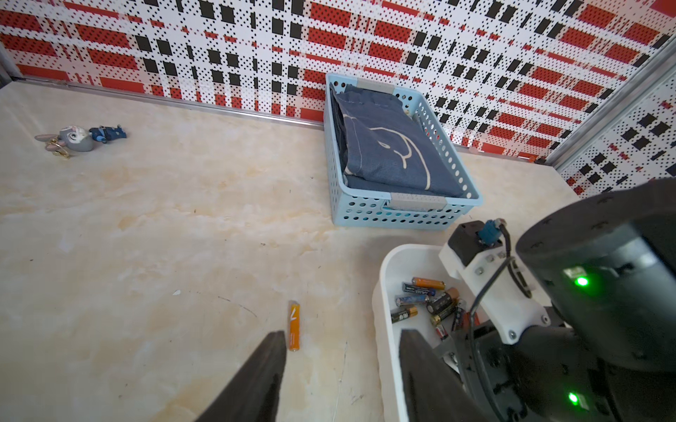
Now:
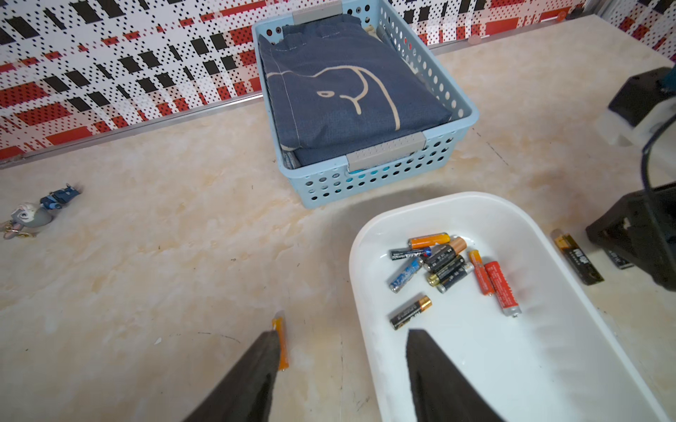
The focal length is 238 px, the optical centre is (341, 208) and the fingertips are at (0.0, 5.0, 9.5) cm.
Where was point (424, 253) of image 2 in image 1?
[429, 293]
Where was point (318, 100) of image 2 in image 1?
[379, 147]
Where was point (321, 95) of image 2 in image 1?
[381, 144]
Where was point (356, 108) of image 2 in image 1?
[403, 163]
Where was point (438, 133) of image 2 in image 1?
[455, 202]
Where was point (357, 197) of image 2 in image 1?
[375, 230]
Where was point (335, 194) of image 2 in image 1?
[362, 220]
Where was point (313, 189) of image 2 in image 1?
[350, 210]
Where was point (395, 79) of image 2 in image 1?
[428, 154]
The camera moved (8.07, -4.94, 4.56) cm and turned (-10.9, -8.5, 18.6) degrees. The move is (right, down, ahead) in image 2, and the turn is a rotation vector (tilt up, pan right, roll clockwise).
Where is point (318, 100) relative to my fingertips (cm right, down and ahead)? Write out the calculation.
In image 1: (379, 147)
Lens distortion: small
Corrected for the turn = (379, 147) rotated by (10.9, 8.5, -18.6) degrees = (388, 77)
Parallax in x = 388 - 318 = 70 px
Pixels from centre = 388 - 341 = 47 px
Depth = (focal length * move right - pixels from centre * move ahead) / parallax = (238 * 8.07 - 47 * 4.56) / 70 = (1920.66 - 214.32) / 70 = 1706.34 / 70 = 24.4 cm
Right of the camera: about -2.3 cm
Down from the camera: about -10.4 cm
Offset = (right, down, depth) - fingertips = (-2.3, -10.4, 24.4) - (0.0, 5.0, 9.5) = (-2.3, -15.4, 14.9) cm
Would the fingertips close on that exact spot? no
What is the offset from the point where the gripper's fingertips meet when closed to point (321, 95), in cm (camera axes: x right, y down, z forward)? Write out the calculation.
In image 1: (381, 144)
Lens distortion: small
Corrected for the turn = (381, 144) rotated by (10.9, 8.5, -18.6) degrees = (389, 73)
Parallax in x = 389 - 321 = 68 px
Pixels from centre = 389 - 341 = 48 px
Depth = (focal length * move right - pixels from centre * move ahead) / parallax = (238 * 8.07 - 48 * 4.56) / 68 = (1920.66 - 218.88) / 68 = 1701.78 / 68 = 25.0 cm
Right of the camera: about -2.1 cm
Down from the camera: about -11.1 cm
Offset = (right, down, depth) - fingertips = (-2.1, -11.1, 25.0) - (0.0, 5.0, 9.5) = (-2.1, -16.1, 15.5) cm
Would the fingertips close on that exact spot? no
